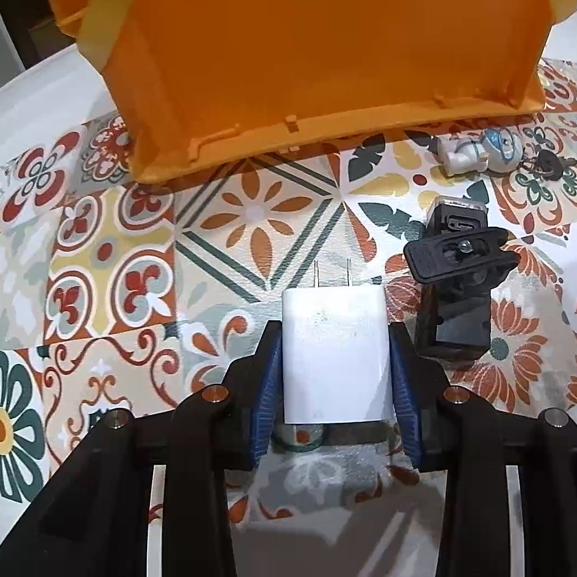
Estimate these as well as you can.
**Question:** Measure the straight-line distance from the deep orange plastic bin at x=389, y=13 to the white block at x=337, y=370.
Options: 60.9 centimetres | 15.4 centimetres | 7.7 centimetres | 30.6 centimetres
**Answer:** 15.4 centimetres

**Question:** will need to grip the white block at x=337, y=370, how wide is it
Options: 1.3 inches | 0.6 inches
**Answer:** 1.3 inches

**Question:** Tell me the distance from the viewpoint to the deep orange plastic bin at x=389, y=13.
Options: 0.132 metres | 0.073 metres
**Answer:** 0.132 metres

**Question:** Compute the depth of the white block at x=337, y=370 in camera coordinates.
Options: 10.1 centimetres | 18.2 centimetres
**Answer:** 10.1 centimetres

